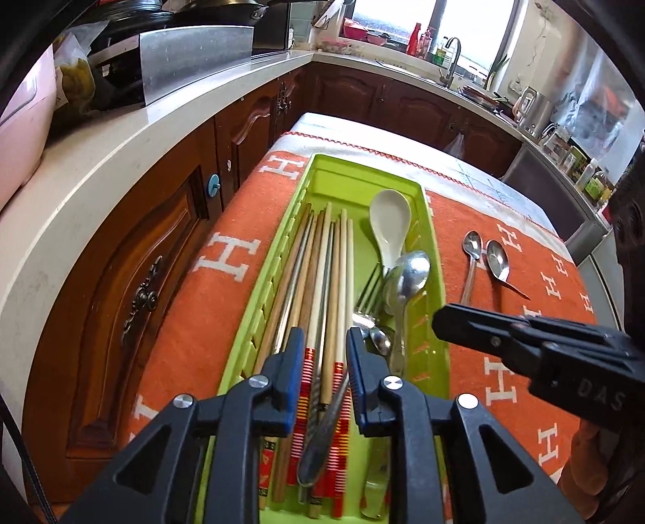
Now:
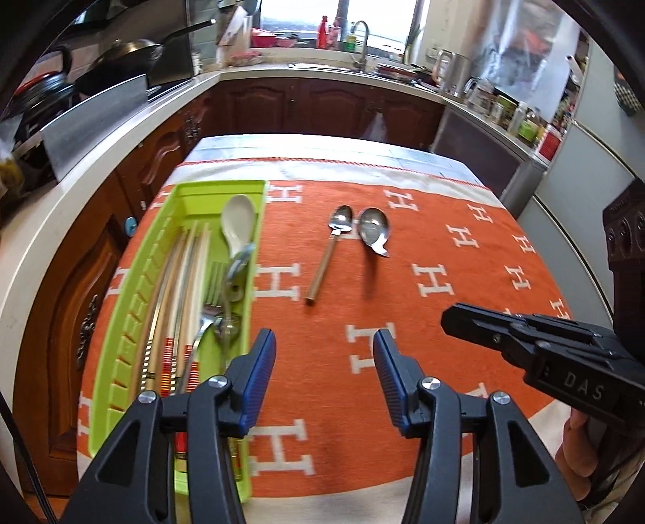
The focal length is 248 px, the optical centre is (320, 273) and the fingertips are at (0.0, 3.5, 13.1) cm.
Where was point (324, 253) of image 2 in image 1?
[465, 277]
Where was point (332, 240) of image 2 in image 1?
[472, 266]
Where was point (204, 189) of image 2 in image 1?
[345, 170]
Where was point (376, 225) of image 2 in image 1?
[496, 259]
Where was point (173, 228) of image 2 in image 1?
[304, 204]
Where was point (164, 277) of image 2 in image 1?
[296, 264]
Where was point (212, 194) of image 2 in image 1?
[353, 178]
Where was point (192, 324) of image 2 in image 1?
[342, 334]
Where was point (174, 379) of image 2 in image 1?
[317, 406]
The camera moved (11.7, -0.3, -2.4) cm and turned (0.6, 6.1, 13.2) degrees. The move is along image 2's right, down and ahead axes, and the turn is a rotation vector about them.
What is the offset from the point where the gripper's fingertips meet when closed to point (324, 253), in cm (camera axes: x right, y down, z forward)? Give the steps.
Match in image 1: (465, 277)
Lens distortion: too large to triangulate
Depth ≈ 25.7 cm
Right of the camera = (x - centre x) · depth / focal length = (324 - 320) · 25.7 / 248 = 0.4 cm
Down from the camera = (y - centre y) · depth / focal length = (253 - 273) · 25.7 / 248 = -2.1 cm
From the fingertips = (right, down, depth) - fingertips = (0.4, -2.1, 25.7) - (0.0, 3.5, 13.1) = (0.4, -5.6, 12.6) cm
Would closing now pinch that exact spot? no
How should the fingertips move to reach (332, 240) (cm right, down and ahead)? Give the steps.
Match in image 1: (472, 266)
Lens distortion: too large to triangulate
Depth ≈ 26.7 cm
Right of the camera = (x - centre x) · depth / focal length = (332 - 320) · 26.7 / 248 = 1.3 cm
Down from the camera = (y - centre y) · depth / focal length = (240 - 273) · 26.7 / 248 = -3.6 cm
From the fingertips = (right, down, depth) - fingertips = (1.3, -3.6, 26.7) - (0.0, 3.5, 13.1) = (1.3, -7.1, 13.6) cm
Would closing now pinch that exact spot? no
